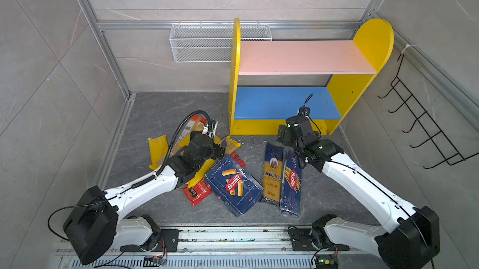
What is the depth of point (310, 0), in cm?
87.5
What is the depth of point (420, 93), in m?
0.698
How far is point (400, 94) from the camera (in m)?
0.775
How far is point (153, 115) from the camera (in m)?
1.128
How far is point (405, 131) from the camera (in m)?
0.725
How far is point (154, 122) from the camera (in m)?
1.092
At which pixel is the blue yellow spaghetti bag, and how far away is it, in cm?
(272, 165), 90.9 cm
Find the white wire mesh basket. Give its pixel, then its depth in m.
(203, 45), 0.898 m
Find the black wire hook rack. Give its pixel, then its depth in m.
(421, 117), 0.690 m
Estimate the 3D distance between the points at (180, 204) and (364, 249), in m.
0.605
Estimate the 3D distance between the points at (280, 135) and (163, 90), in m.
0.775
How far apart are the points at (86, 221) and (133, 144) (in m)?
0.590
